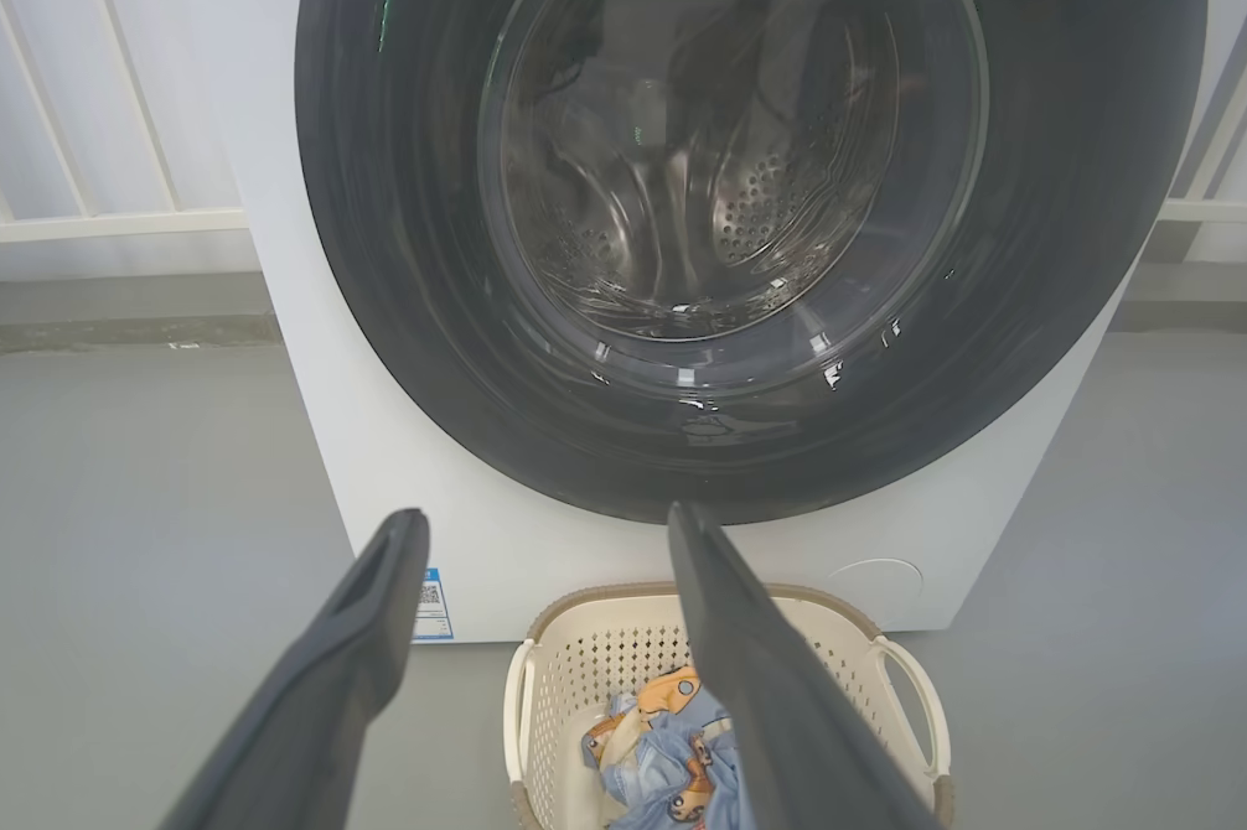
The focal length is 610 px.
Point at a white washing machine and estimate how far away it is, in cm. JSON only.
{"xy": [700, 232], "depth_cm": 42.9}
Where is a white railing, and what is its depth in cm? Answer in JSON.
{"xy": [1219, 213], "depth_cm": 124.5}
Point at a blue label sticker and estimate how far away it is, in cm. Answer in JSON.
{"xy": [443, 634], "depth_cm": 59.5}
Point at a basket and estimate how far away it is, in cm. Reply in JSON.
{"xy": [608, 641], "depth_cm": 53.1}
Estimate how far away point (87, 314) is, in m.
1.093
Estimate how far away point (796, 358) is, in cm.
44.1
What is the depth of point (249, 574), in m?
0.694
